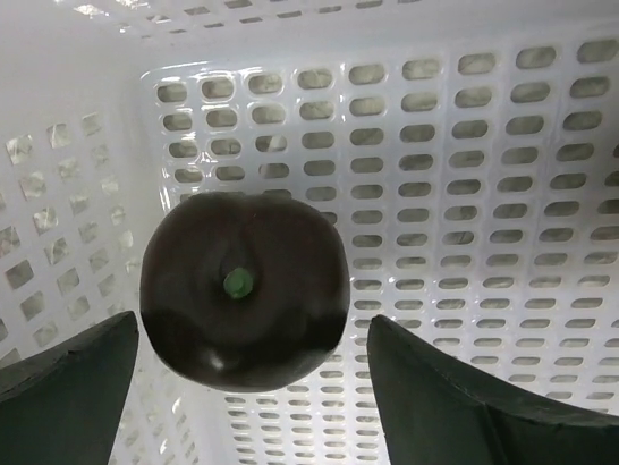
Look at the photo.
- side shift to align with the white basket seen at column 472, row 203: 75 millimeters to the right
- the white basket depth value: 150 millimeters
